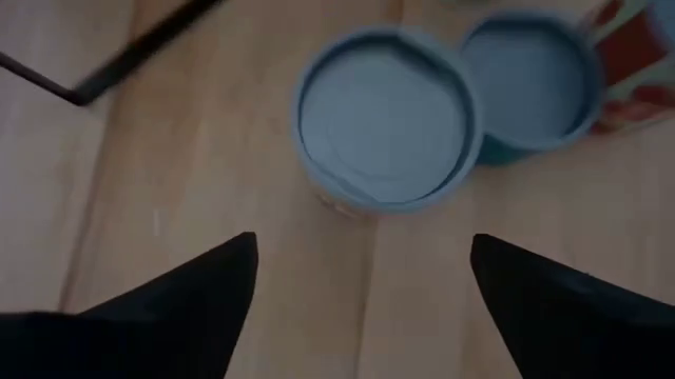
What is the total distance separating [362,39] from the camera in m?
0.113

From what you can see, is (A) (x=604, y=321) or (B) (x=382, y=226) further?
(B) (x=382, y=226)

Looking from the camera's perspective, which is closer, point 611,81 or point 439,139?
point 439,139

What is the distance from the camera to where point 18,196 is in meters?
0.151

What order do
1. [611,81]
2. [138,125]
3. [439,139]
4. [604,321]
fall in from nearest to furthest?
1. [604,321]
2. [439,139]
3. [611,81]
4. [138,125]

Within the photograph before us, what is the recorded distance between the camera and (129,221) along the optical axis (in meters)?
0.151

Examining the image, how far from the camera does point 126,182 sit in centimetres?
15.4

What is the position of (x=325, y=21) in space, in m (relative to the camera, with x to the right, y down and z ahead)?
(-0.007, -0.087, 0.173)

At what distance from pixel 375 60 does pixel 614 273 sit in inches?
5.93

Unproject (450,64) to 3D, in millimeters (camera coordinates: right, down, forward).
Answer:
(36, -42, 111)

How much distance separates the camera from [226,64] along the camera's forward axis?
167 millimetres

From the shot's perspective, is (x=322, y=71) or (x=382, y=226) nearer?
(x=322, y=71)

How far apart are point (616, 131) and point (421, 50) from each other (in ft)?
0.384

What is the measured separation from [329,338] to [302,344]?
0.47 inches

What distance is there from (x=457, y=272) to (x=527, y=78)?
9.0 cm

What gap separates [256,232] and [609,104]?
163mm

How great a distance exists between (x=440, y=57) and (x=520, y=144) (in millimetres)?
49

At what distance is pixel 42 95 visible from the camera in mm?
160

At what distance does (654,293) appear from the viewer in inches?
6.26

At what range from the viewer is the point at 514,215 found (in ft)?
0.528

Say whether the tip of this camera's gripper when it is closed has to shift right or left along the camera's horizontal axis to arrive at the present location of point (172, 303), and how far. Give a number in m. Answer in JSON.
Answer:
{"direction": "left", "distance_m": 0.040}

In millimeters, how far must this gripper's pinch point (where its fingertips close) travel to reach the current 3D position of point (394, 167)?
28

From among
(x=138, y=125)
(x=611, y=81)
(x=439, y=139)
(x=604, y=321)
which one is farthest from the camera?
(x=138, y=125)

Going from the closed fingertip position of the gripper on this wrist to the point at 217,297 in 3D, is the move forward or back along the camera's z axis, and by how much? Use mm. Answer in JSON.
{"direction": "back", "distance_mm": 32}

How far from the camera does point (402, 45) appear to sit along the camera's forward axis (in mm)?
113

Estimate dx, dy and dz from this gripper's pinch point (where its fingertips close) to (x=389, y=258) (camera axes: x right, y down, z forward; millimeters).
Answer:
(12, 11, 45)

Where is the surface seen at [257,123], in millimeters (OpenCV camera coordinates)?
(-39, -33, 163)
